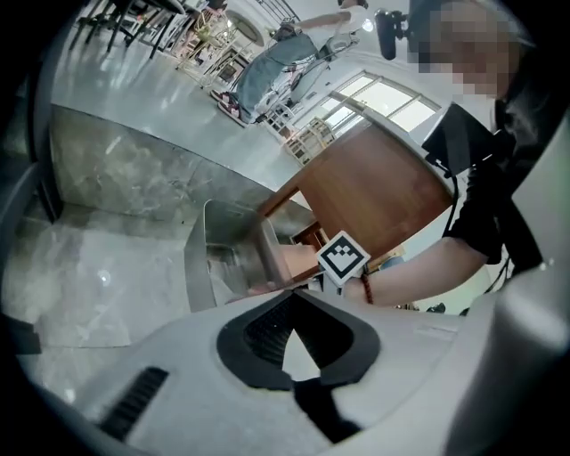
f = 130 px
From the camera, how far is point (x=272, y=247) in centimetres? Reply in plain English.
About 50.1 centimeters.

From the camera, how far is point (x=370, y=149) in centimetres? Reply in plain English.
About 35.5 centimeters.

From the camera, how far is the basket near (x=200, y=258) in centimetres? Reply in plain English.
About 27.2 centimeters.

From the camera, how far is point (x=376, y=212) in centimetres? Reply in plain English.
About 33.6 centimeters.

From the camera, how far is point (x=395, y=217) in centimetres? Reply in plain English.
About 30.5 centimeters.

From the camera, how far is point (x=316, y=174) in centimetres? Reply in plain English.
About 45.2 centimeters.

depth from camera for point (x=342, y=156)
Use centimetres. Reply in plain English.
Roughly 40.7 centimeters from the viewpoint.

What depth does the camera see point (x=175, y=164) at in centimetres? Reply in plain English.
Somewhere near 26.6 centimeters.

